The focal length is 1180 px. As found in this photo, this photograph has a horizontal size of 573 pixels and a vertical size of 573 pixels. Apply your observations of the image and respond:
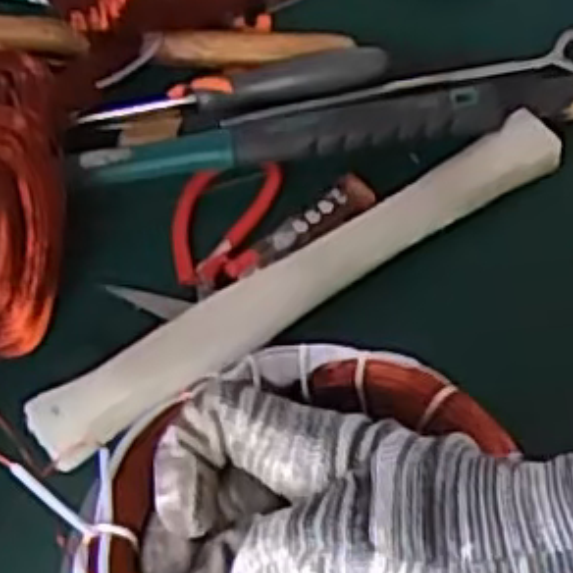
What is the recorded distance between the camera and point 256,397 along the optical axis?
33.6cm

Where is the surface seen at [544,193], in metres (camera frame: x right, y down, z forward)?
(0.133, -0.048, 0.607)

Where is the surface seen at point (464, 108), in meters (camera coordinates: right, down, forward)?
(0.090, -0.090, 0.596)

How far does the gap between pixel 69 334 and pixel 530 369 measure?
23.0 centimetres

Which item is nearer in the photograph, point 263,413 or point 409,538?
point 409,538

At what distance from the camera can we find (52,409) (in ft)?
1.715

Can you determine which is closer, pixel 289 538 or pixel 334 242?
pixel 289 538

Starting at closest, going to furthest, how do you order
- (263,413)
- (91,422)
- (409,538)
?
(409,538) < (263,413) < (91,422)

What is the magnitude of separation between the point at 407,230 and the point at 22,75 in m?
0.207

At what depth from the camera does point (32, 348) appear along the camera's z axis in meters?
0.567

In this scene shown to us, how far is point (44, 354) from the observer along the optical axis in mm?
568

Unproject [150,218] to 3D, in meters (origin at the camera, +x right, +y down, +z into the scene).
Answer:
(-0.068, -0.034, 0.588)

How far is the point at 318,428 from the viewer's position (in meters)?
0.324

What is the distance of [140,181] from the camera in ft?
1.933

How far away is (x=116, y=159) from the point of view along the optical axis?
0.589m

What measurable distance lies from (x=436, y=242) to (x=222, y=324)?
0.118 metres

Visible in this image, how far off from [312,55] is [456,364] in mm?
183

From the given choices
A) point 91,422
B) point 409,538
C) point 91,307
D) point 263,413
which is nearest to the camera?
point 409,538

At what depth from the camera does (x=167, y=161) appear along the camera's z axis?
592 millimetres

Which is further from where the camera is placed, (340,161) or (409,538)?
(340,161)

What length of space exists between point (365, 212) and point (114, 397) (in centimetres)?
15.4

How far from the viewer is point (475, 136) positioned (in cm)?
60.7

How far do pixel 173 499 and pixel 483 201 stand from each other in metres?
0.316
